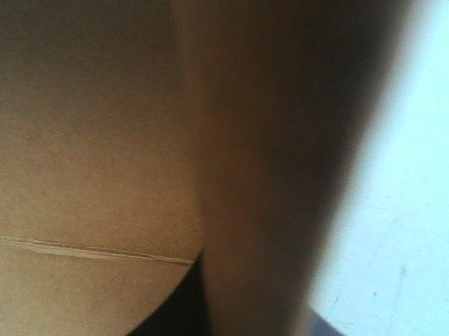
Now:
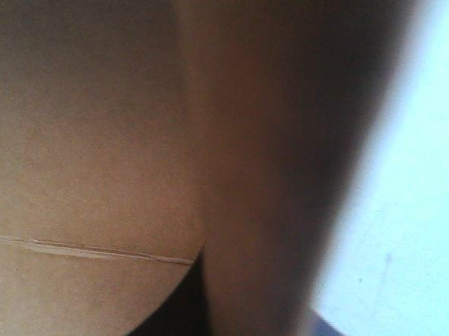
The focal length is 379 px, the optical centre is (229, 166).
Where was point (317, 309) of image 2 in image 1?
[331, 322]
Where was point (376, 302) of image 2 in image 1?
[392, 316]
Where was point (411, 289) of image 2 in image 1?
[428, 302]
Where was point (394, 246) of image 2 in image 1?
[409, 258]
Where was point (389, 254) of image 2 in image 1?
[404, 266]
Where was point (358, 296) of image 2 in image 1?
[373, 310]
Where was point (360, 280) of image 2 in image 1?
[374, 293]
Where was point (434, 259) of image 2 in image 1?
out of view
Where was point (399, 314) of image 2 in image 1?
[416, 328]
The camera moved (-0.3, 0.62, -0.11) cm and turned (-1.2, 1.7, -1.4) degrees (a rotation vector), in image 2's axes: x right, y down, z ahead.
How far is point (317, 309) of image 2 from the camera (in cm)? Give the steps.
Same point in image 1: (331, 322)
Lens distortion: small
With the camera's turn undone = (331, 322) rotated by (1.2, -1.7, 1.4) degrees = (315, 314)
Disparity in y = 314 − 309 = 5 px, too small to triangulate
Depth by eye ≈ 38.5 cm
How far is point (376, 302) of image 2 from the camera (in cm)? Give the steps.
Same point in image 1: (392, 316)
Lens distortion: small
With the camera's turn undone = (392, 316) rotated by (1.2, -1.7, 1.4) degrees = (374, 309)
Disparity in y = 309 − 302 = 7 px, too small to triangulate
Depth by eye ≈ 38.2 cm
